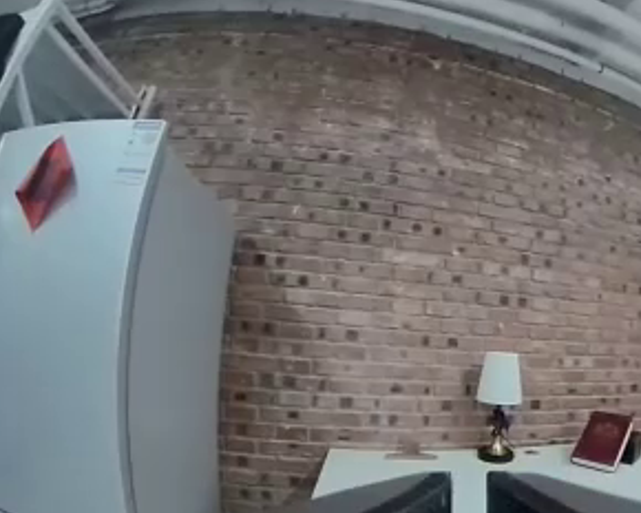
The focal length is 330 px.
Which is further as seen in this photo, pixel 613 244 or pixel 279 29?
pixel 279 29

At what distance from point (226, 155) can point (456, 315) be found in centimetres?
105.9

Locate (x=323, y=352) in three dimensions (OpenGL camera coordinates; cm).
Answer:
(0.1, -32.8, -116.1)

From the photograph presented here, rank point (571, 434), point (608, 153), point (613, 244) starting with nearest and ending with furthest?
point (571, 434)
point (613, 244)
point (608, 153)

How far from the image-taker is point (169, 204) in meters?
0.789

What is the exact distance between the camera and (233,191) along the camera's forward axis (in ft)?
4.346

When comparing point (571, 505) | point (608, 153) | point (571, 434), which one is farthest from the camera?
point (608, 153)

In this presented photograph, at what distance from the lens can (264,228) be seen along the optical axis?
4.195ft

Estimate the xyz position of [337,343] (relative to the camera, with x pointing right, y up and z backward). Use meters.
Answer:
(0.047, -0.299, -1.162)

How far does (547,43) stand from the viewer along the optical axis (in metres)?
1.171

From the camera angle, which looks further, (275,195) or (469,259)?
(275,195)

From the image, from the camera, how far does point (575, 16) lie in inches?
40.16

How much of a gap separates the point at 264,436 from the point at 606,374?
1.405 metres

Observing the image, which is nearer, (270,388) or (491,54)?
(270,388)

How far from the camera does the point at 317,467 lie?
3.543 feet

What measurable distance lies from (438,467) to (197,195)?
1.037m

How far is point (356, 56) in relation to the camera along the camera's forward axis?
1.416m

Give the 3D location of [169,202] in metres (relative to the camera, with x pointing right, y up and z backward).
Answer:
(-0.338, 0.121, -0.789)

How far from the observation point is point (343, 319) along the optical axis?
117.8 centimetres

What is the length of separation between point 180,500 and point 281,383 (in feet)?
1.596

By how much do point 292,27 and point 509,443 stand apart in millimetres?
2007

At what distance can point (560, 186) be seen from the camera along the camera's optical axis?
119.5 cm

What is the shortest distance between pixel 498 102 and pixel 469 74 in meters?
0.191
